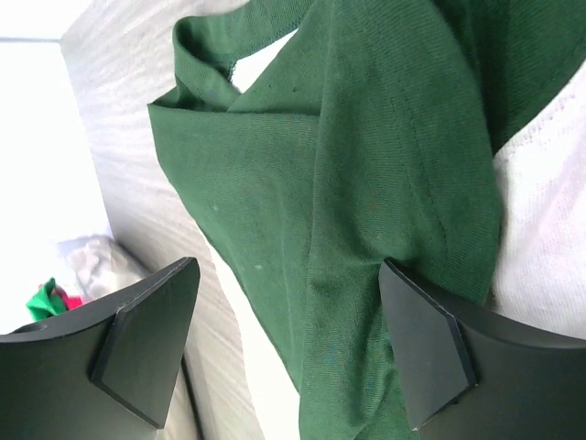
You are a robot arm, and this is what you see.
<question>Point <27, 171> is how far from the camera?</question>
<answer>Approximately 56.8 cm.</answer>
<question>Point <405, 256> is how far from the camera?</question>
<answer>Approximately 12.5 cm.</answer>
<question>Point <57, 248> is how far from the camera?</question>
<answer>Approximately 59.9 cm.</answer>
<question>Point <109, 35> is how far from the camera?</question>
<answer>Approximately 33.8 cm.</answer>
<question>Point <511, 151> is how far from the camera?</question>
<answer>Approximately 10.2 cm.</answer>
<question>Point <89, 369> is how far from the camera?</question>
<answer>Approximately 6.7 cm.</answer>
